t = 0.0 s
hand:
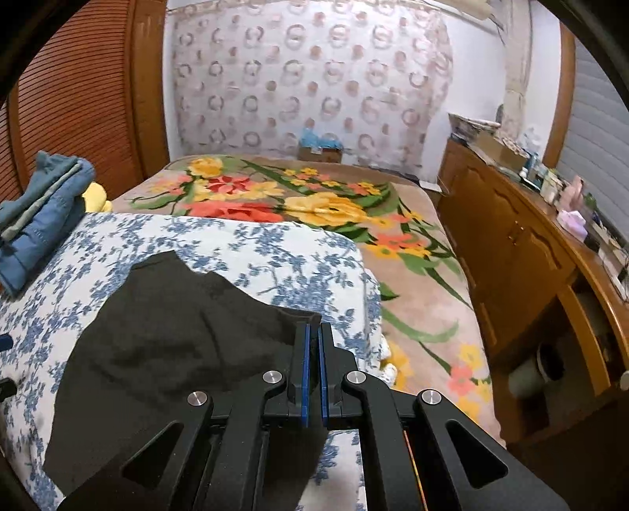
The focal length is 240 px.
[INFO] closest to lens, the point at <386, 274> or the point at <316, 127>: The point at <386, 274>.
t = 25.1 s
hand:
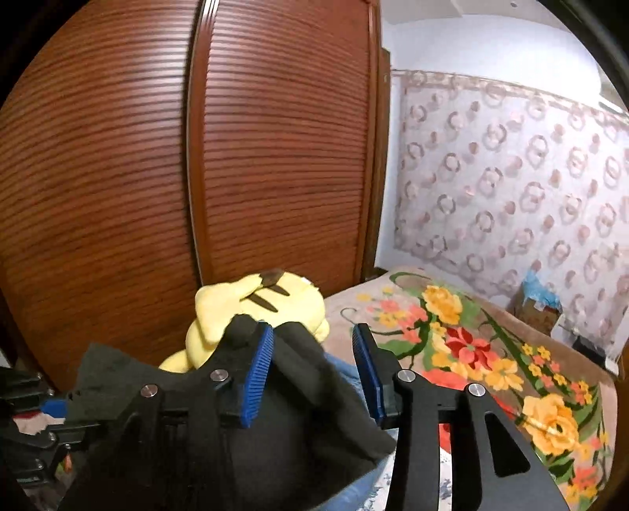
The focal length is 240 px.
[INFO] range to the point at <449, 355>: 67 cm.
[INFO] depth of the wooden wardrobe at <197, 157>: 57 cm.
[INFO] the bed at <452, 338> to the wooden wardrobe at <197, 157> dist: 99 cm.
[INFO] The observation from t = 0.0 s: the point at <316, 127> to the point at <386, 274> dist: 151 cm.
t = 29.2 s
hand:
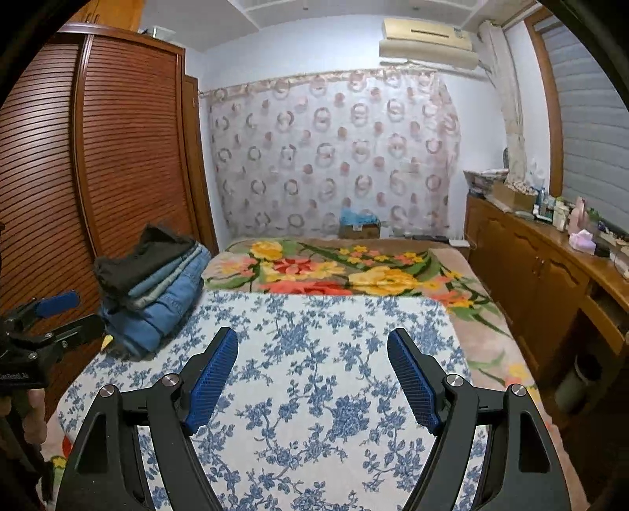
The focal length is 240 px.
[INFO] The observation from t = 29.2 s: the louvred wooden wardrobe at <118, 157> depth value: 74 cm.
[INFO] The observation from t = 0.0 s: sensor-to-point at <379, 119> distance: 156 cm.
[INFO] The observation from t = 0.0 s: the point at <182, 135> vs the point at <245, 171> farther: The point at <182, 135>.
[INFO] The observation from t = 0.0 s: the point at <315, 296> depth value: 25 cm.
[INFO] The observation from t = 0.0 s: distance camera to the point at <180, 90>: 147 cm.
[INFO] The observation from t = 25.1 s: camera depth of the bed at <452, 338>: 74 cm.
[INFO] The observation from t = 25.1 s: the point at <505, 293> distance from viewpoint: 132 cm.
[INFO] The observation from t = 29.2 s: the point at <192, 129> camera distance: 172 cm.
